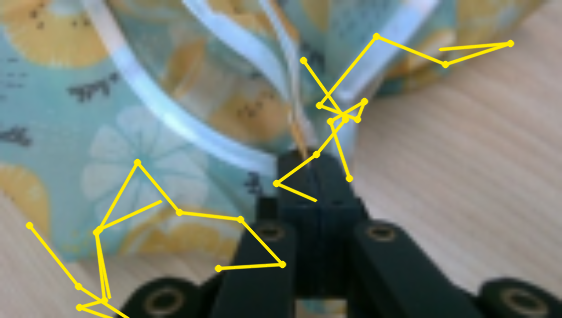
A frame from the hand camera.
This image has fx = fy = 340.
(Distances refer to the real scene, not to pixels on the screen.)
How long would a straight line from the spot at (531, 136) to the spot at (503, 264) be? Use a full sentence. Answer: Going straight from the spot at (531, 136) to the spot at (503, 264) covers 5.3 centimetres.
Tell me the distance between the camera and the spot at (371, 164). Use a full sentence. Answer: The distance between the lens and the spot at (371, 164) is 13.0 centimetres.
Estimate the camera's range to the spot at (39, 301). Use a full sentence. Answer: The z-distance from the camera to the spot at (39, 301) is 11.5 centimetres.
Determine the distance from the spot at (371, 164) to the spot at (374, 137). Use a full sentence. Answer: Between the spot at (371, 164) and the spot at (374, 137), the distance is 1.1 centimetres.
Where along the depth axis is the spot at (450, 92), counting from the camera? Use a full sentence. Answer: The spot at (450, 92) sits 14.1 centimetres from the camera.
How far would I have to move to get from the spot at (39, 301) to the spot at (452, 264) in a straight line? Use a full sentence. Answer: The straight-line distance between the spot at (39, 301) and the spot at (452, 264) is 14.3 centimetres.
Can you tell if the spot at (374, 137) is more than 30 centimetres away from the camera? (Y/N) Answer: N
